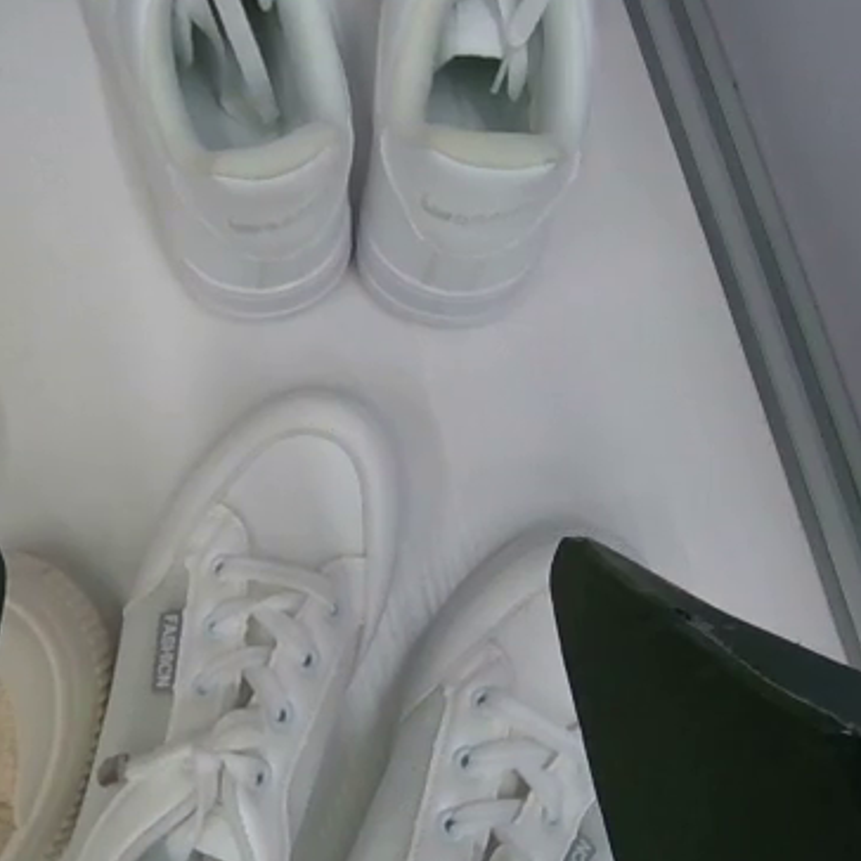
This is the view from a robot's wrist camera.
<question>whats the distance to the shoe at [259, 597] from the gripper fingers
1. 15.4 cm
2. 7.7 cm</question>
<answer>1</answer>
